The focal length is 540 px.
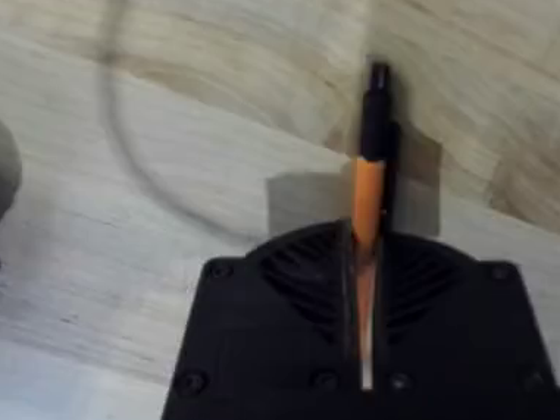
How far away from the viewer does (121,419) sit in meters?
0.270

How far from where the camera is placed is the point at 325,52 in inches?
6.88

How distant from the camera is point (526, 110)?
6.88 inches

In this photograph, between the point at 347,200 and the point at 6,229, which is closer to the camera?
the point at 347,200

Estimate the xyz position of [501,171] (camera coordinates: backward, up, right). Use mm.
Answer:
(-186, 14, 80)

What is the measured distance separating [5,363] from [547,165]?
0.245 metres

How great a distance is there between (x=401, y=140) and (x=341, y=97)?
26 millimetres

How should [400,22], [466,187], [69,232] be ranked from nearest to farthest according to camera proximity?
1. [400,22]
2. [466,187]
3. [69,232]

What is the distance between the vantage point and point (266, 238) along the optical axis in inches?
8.36

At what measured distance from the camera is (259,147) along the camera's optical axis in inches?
7.64

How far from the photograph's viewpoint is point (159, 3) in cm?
17.5

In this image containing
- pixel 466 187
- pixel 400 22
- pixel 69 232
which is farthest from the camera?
pixel 69 232

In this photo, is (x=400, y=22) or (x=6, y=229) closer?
(x=400, y=22)

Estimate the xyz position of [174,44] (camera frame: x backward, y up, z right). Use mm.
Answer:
(-181, 54, -34)

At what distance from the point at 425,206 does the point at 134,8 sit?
12.0cm

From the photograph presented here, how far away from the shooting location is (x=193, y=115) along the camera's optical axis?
0.629 ft

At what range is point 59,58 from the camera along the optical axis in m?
0.188

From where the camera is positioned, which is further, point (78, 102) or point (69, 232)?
point (69, 232)

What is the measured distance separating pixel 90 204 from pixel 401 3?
135mm

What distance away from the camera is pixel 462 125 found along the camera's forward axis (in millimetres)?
180

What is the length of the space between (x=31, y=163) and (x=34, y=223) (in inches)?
1.01

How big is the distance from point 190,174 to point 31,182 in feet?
0.194

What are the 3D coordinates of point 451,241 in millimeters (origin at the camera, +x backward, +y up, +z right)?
(-203, -12, 67)
